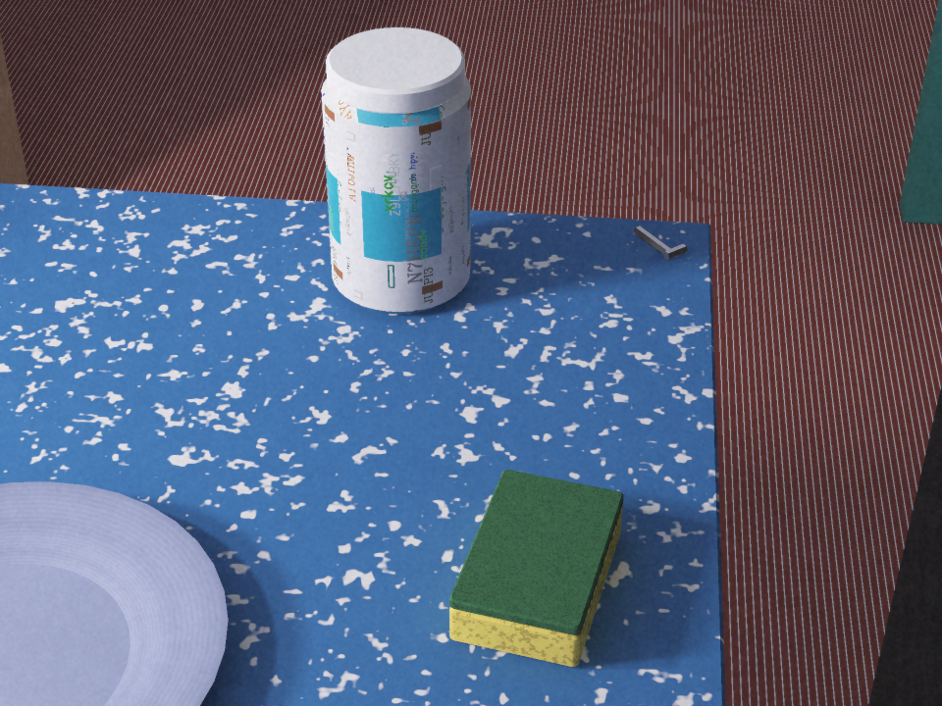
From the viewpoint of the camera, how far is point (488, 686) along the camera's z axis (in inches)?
29.77

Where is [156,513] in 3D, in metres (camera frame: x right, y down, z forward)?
(-0.156, 0.080, 0.823)

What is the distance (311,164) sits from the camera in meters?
2.72

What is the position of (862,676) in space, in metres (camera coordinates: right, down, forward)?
(0.438, 0.362, 1.854)

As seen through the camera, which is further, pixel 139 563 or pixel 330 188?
pixel 330 188

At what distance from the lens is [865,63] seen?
3006 millimetres

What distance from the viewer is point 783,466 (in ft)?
7.00

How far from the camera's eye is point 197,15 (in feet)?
10.33

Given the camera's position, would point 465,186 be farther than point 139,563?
Yes

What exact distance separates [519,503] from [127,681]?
8.05 inches

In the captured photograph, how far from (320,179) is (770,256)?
732 millimetres

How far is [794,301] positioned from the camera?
2420mm

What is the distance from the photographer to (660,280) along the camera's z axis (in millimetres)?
1012

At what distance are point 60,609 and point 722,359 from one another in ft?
5.32

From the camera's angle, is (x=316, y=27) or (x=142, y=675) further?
(x=316, y=27)

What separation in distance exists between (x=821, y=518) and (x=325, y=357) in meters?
1.24

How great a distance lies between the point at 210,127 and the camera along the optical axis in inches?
110.68
